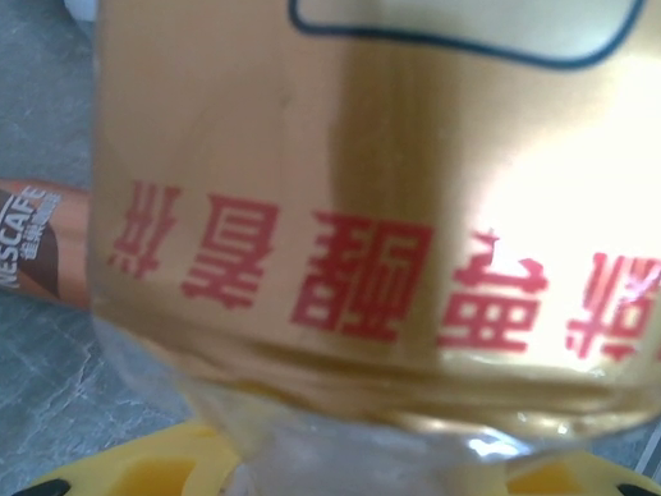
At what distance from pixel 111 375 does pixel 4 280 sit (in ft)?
0.231

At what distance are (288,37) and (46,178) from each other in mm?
303

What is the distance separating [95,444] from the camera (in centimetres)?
24.7

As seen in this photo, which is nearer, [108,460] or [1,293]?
[108,460]

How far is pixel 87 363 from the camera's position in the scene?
26.2 centimetres

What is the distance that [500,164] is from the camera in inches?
1.87

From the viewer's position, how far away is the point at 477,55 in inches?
1.82

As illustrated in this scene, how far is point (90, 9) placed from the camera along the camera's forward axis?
13.66 inches

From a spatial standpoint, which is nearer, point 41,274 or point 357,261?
point 357,261

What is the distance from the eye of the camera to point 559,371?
0.168 feet

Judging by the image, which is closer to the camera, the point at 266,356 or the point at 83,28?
the point at 266,356

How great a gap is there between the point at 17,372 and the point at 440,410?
0.262 m

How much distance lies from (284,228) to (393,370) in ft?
0.059

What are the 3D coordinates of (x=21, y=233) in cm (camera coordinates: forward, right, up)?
(22.7, -14.0, 0.7)

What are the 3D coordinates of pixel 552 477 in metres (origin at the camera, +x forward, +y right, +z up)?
(0.065, 0.029, -0.030)

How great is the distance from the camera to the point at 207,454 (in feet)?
0.231

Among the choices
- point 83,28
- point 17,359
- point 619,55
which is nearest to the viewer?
point 619,55

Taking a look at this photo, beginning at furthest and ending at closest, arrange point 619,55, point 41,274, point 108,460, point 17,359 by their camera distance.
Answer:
point 17,359, point 41,274, point 108,460, point 619,55

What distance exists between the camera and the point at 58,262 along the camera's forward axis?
230 mm

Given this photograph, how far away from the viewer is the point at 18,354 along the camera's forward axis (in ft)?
0.827

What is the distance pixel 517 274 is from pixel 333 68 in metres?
0.027

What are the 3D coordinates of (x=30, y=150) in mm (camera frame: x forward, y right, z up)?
(306, -184, 60)

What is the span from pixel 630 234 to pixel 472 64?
2.4 cm
